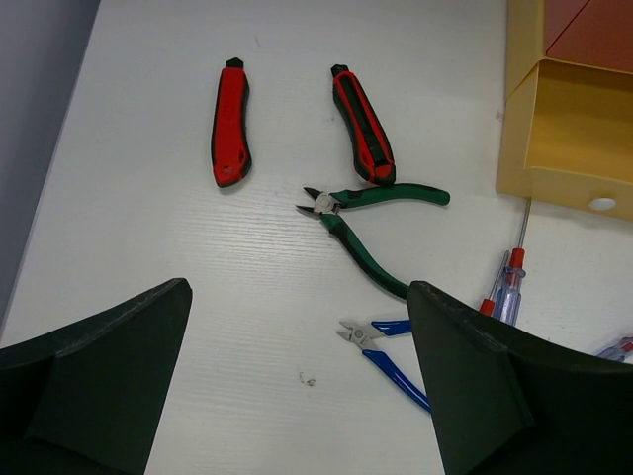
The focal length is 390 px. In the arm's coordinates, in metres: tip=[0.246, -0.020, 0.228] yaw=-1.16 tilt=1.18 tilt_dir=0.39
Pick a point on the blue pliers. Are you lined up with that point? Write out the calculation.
Blue pliers: pixel (359, 333)
Going straight down, the gripper lands at: (294, 331)
Error right in the picture ≈ 0.060 m
Error up in the picture ≈ -0.002 m
Picture right, in the arm's axes = (cos(yaw), sin(yaw)) = (cos(-1.16), sin(-1.16)) = (0.399, -0.917)
Picture up, in the arm's axes = (-sin(yaw), cos(yaw)) = (0.917, 0.399)
Move = error right × picture right + error up × picture up = 0.060 × (0.399, -0.917) + (-0.002) × (0.917, 0.399) = (0.022, -0.056) m
Goal = tip + move = (0.246, -0.020) + (0.022, -0.056) = (0.268, -0.076) m
Length of the move = √(0.022² + (-0.056)²) = 0.060 m
Lined up (within 0.02 m)? 0.060 ≥ 0.02, so no
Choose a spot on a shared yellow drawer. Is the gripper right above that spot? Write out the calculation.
Shared yellow drawer: pixel (568, 124)
Going straight down, the gripper lands at: (294, 331)
Error right in the picture ≈ 0.304 m
Error up in the picture ≈ 0.231 m
Picture right, in the arm's axes = (cos(yaw), sin(yaw)) = (cos(-1.16), sin(-1.16)) = (0.399, -0.917)
Picture up, in the arm's axes = (-sin(yaw), cos(yaw)) = (0.917, 0.399)
Move = error right × picture right + error up × picture up = 0.304 × (0.399, -0.917) + 0.231 × (0.917, 0.399) = (0.333, -0.187) m
Goal = tip + move = (0.246, -0.020) + (0.333, -0.187) = (0.579, -0.207) m
Length of the move = √(0.333² + (-0.187)²) = 0.382 m
Lined up (within 0.02 m)? 0.382 ≥ 0.02, so no
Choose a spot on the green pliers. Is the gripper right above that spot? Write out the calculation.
Green pliers: pixel (328, 203)
Going straight down, the gripper lands at: (294, 331)
Error right in the picture ≈ 0.031 m
Error up in the picture ≈ 0.124 m
Picture right, in the arm's axes = (cos(yaw), sin(yaw)) = (cos(-1.16), sin(-1.16)) = (0.399, -0.917)
Picture up, in the arm's axes = (-sin(yaw), cos(yaw)) = (0.917, 0.399)
Move = error right × picture right + error up × picture up = 0.031 × (0.399, -0.917) + 0.124 × (0.917, 0.399) = (0.126, 0.021) m
Goal = tip + move = (0.246, -0.020) + (0.126, 0.021) = (0.372, 0.001) m
Length of the move = √(0.126² + 0.021²) = 0.128 m
Lined up (within 0.02 m)? 0.128 ≥ 0.02, so no
